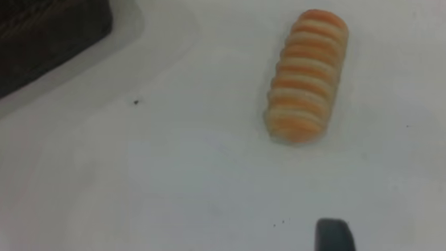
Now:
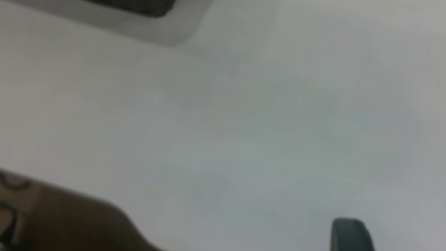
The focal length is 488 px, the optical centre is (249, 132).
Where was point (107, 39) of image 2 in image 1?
[107, 190]
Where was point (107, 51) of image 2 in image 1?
[107, 204]
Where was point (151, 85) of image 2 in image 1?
[153, 237]
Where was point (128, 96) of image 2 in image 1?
out of view
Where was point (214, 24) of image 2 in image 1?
[213, 163]
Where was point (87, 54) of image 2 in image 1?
[87, 209]
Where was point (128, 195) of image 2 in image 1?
out of view
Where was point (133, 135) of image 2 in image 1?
out of view
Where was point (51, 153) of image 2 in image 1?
out of view
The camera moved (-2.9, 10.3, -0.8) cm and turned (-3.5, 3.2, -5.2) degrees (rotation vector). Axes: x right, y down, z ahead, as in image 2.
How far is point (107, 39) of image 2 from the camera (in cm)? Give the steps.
Match in image 1: (107, 190)
Lens distortion: small
Without the rotation = (107, 190) rotated by (3.5, -3.2, 5.2) degrees = (74, 146)
Shift in y = 146 - 39 = 107 px
Pixels from centre = 146 - 132 = 14 px
Depth = (focal length × move down - pixels from centre × move ahead) / shift = (488 × 10.3 - 14 × (-0.8)) / 107 = (5026.4 - (-11.2)) / 107 = 5037.6 / 107 = 47.1 cm
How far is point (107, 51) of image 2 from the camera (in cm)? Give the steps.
Match in image 1: (107, 204)
Lens distortion: small
Without the rotation = (107, 204) rotated by (3.5, -3.2, 5.2) degrees = (73, 160)
Shift in y = 160 - 51 = 109 px
Pixels from centre = 160 - 132 = 28 px
Depth = (focal length × move down - pixels from centre × move ahead) / shift = (488 × 10.3 - 28 × (-0.8)) / 109 = (5026.4 - (-22.4)) / 109 = 5048.8 / 109 = 46.3 cm
